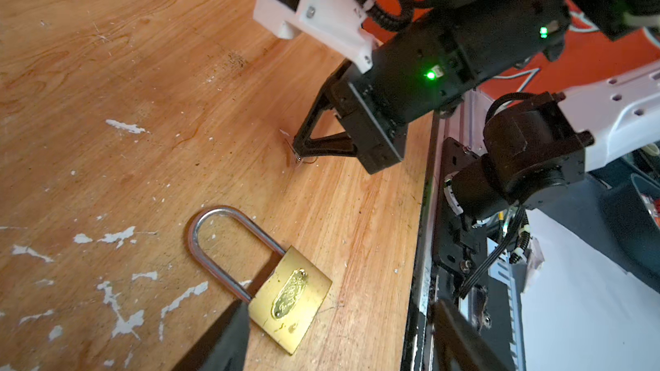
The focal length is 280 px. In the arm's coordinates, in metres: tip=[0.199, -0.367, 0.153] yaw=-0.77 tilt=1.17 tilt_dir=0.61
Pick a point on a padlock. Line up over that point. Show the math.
Padlock: pixel (285, 305)
Going straight down, the gripper lands at: (255, 351)
Gap right in the image ≈ 0.014 m
Gap up in the image ≈ 0.026 m
Image right, in the arm's axes = (cos(yaw), sin(yaw)) = (cos(-0.77), sin(-0.77)) = (0.718, -0.696)
Image up, in the arm's axes = (-sin(yaw), cos(yaw)) = (0.696, 0.718)
Move = gap right * image right + gap up * image up = 0.014 * (0.718, -0.696) + 0.026 * (0.696, 0.718) = (0.028, 0.009) m
Goal = tip + move = (0.199, -0.367) + (0.028, 0.009) = (0.227, -0.358) m
Length of the move = sqrt(0.028^2 + 0.009^2) = 0.029 m
Lined up before the move (within 0.02 m)? 0.029 >= 0.02, so no
